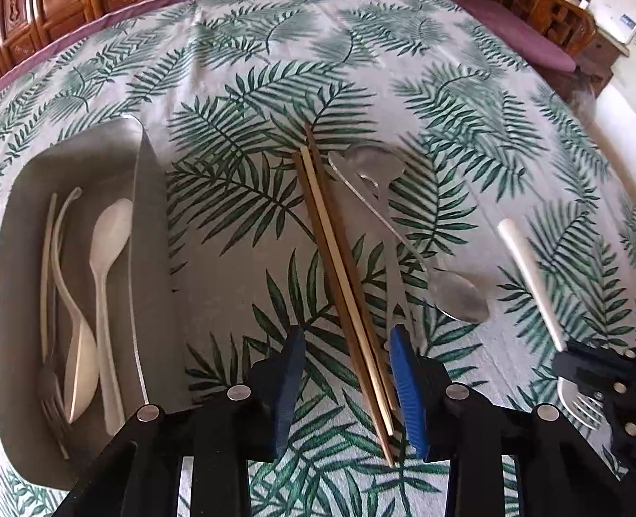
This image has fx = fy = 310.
Depth of the point at x=304, y=403 from the viewer? I need it in cm.
Answer:
15.0cm
Are the camera and the point at x=332, y=126 separated by more than 30cm? Yes or no?
Answer:
no
Find the distance between the point at x=551, y=30 and the camera. I need it in cm.
Answer:
69.8cm
How far into the scene is the point at x=407, y=386, counting from the camera? I need it in cm.
Answer:
8.4cm
The point at x=345, y=143 or the point at x=356, y=8, farther from camera?
Answer:
the point at x=356, y=8
Can you tell how far the point at x=516, y=376 is from the camera? I need it in cm.
Answer:
15.7cm
